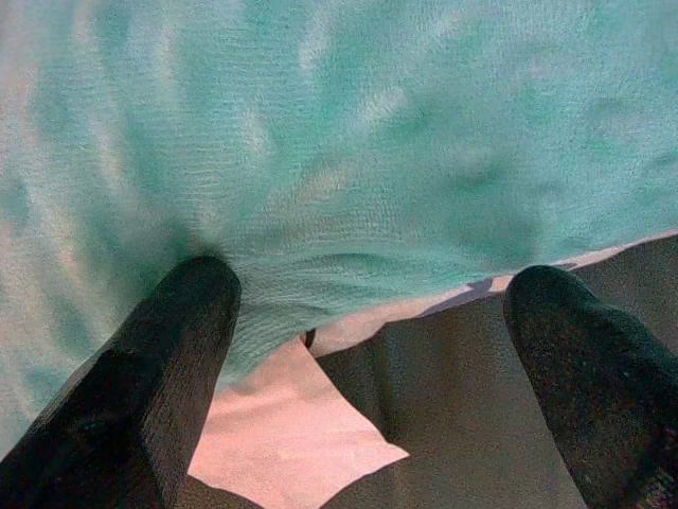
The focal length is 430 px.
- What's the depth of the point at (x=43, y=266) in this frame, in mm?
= 90
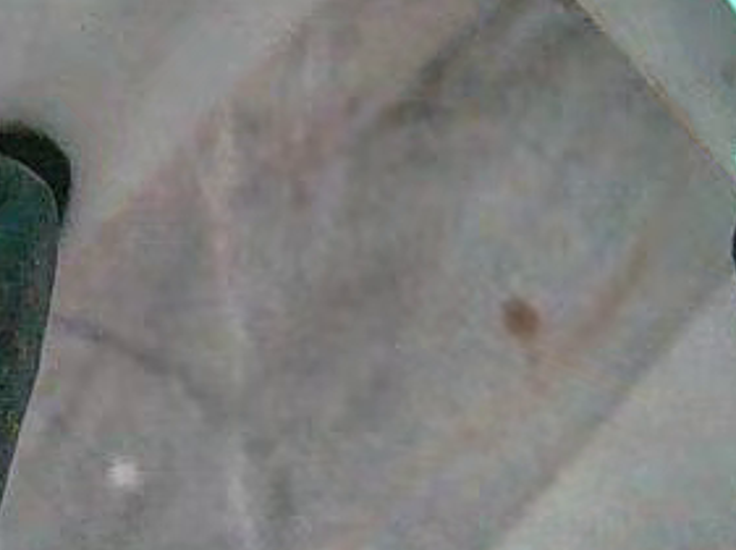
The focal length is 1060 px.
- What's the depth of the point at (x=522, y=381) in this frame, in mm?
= 705
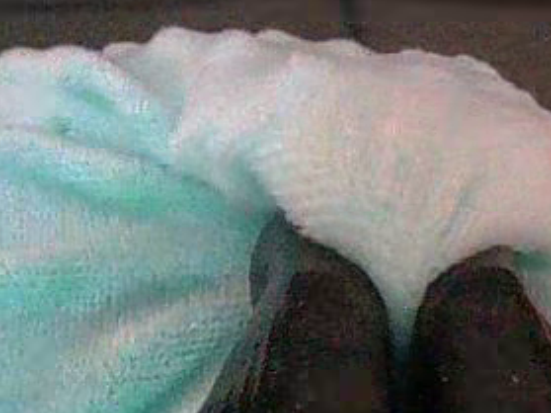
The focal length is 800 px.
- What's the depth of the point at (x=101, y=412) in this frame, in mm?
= 101
